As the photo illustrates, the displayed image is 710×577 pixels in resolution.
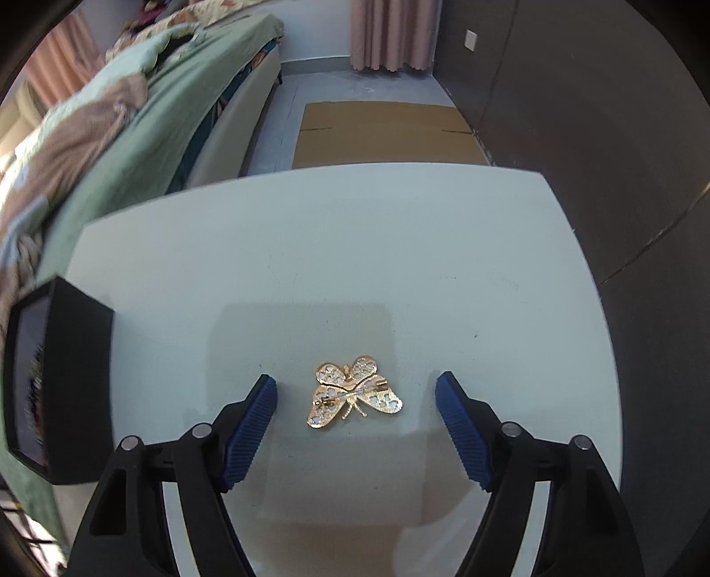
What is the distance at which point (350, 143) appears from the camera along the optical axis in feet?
2.726

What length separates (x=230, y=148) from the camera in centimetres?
56.9

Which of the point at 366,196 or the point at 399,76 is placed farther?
the point at 399,76

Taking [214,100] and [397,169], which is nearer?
[397,169]

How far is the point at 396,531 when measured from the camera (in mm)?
94

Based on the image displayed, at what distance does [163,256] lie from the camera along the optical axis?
150mm

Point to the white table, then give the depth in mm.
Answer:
(355,248), 147 mm

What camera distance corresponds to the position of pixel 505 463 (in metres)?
0.061

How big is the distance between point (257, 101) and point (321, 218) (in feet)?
3.087

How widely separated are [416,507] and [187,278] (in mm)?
176

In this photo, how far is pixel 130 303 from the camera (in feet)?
0.452

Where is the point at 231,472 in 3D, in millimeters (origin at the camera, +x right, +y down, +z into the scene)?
(-37, 50, 64)

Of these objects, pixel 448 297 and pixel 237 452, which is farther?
pixel 448 297

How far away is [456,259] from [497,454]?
0.105 metres

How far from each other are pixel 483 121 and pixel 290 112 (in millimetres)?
785

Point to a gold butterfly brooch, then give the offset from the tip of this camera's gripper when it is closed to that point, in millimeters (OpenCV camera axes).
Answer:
[354,391], offset (-1, 3, -11)

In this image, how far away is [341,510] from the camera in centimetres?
9.9

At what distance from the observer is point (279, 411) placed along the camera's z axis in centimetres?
11.8

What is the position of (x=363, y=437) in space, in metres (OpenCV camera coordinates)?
(0.004, 0.060, 0.113)
